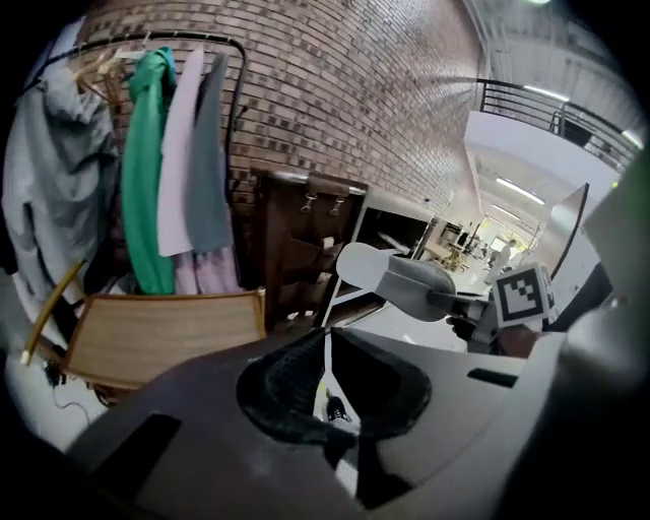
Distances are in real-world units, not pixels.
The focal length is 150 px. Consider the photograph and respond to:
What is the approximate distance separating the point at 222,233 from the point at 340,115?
38.79 inches

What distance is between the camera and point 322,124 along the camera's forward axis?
73.7 centimetres

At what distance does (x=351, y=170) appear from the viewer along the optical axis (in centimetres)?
103.2

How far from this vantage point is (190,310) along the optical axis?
1.227 ft

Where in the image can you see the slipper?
[403,284]

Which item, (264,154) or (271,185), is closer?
(271,185)

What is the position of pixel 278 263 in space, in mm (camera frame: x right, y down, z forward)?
(-163, 19, 512)

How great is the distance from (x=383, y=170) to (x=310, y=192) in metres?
1.125

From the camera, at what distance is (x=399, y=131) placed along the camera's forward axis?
1039 millimetres

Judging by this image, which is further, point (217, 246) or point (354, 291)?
point (354, 291)

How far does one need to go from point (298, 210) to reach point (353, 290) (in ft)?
2.237

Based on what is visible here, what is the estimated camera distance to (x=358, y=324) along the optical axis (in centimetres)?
128.0

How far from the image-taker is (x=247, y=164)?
2.178 feet

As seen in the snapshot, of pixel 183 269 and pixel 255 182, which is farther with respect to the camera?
pixel 255 182

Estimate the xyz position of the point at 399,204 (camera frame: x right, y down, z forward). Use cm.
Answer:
(34.2, -25.0, 65.6)

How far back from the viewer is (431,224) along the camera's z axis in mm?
1051

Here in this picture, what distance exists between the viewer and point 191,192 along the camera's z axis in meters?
0.277

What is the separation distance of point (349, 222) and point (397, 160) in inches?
45.64
